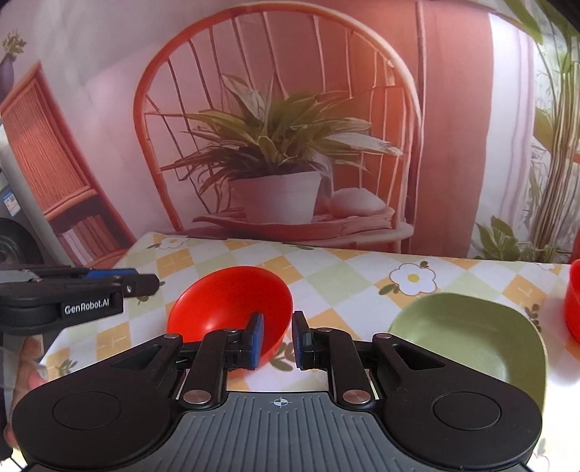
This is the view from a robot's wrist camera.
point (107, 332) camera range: 0.299 meters
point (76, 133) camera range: 0.341 meters
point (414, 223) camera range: 0.404 meters
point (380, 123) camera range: 0.309 meters
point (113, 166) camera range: 0.396 meters
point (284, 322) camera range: 0.225 meters
